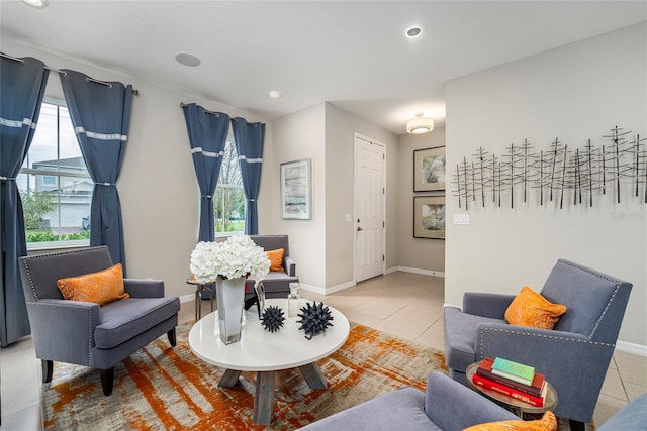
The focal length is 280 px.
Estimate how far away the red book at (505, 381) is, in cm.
113.9
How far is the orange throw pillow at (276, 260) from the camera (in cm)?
347.5
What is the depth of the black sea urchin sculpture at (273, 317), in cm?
179.1
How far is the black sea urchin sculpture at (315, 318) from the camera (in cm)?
171.0
